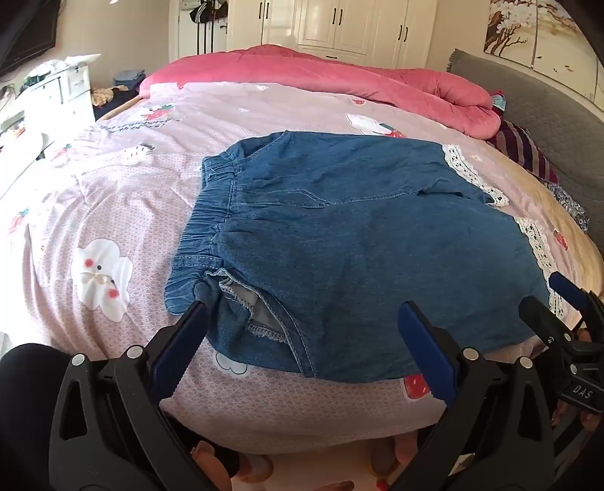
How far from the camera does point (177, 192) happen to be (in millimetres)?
236

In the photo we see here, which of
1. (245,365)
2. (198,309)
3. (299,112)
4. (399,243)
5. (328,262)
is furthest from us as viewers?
(299,112)

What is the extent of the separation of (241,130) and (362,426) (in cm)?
43.1

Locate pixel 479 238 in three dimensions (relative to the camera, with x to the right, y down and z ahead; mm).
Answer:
(215, -3, 220)

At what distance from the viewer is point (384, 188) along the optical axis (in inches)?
10.21

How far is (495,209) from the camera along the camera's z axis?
0.901 ft

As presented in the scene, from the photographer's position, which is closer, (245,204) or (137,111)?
(245,204)

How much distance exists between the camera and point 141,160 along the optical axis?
27.5cm

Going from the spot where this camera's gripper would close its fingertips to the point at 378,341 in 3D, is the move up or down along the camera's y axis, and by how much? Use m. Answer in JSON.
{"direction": "down", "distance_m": 0.031}

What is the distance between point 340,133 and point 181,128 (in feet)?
0.998

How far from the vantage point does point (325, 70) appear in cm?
60.8

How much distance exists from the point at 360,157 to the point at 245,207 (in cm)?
19.9

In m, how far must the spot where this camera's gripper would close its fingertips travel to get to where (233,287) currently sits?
0.045

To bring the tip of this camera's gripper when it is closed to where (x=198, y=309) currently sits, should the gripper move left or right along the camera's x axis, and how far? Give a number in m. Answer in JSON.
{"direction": "left", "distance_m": 0.046}

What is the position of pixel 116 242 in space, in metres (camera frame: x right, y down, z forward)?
(-0.183, 0.001, 0.177)

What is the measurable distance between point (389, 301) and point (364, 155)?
24.2 centimetres

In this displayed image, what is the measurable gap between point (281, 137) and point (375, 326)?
26.8 centimetres

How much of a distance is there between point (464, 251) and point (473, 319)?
0.081m

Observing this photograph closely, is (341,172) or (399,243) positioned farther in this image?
(341,172)

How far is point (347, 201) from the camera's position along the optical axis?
0.772 feet

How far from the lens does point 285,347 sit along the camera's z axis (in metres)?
0.126

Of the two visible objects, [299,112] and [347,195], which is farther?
[299,112]

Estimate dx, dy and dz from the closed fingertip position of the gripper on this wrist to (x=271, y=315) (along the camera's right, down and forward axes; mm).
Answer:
(-18, 11, 7)

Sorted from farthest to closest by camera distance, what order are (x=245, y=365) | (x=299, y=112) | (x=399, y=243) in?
(x=299, y=112) → (x=399, y=243) → (x=245, y=365)

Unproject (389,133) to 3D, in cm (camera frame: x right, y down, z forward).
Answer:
(19.0, -23.1, 43.6)

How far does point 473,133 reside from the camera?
28.44 inches

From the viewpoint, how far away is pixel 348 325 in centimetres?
13.9
